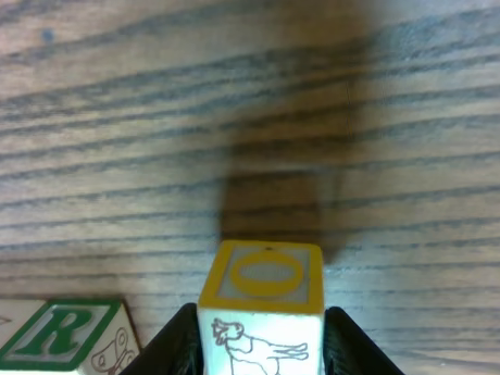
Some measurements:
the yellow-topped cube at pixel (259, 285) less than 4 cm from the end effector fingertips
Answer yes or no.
yes

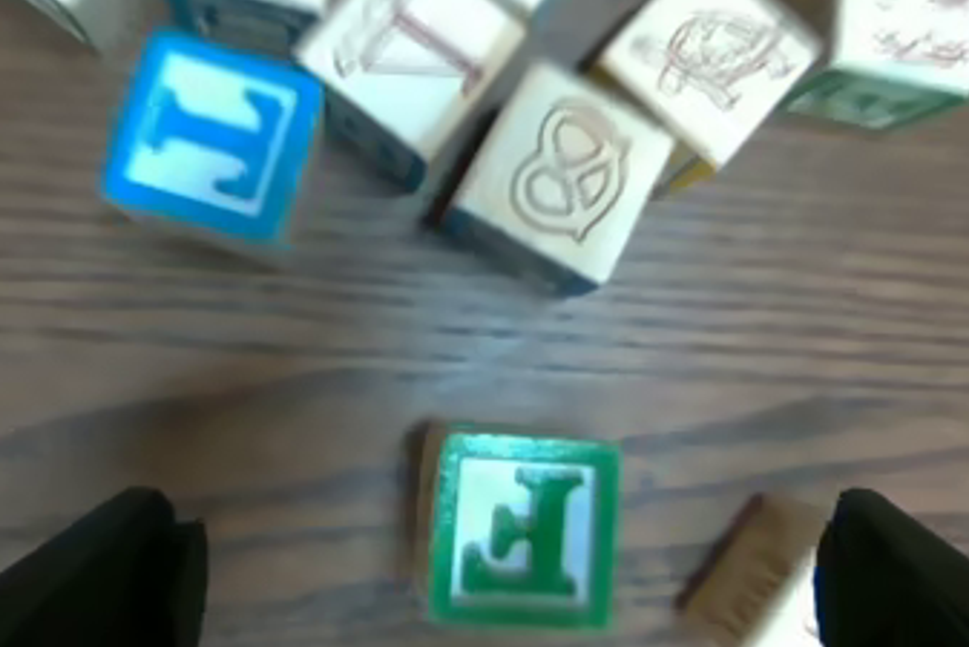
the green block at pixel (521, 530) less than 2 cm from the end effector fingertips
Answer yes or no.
no

